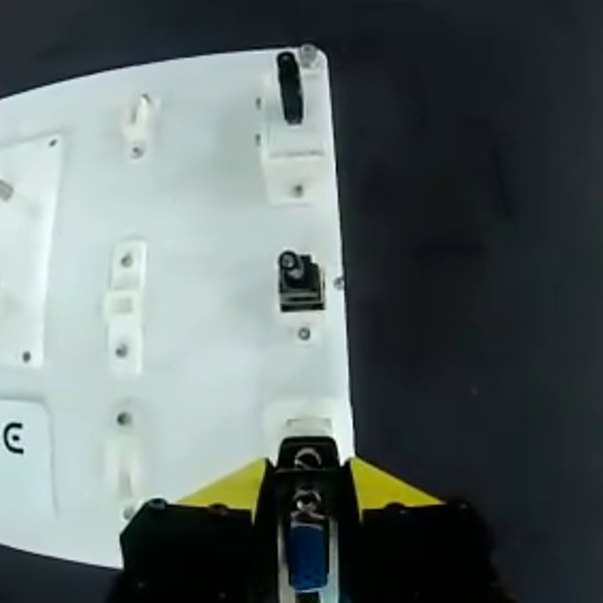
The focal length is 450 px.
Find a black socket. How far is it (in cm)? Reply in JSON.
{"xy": [304, 279], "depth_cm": 16.7}
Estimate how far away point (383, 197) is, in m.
0.21
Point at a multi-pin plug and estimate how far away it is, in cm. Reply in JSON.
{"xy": [308, 565], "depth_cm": 9.4}
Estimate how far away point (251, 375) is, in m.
0.18
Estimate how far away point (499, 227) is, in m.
0.20
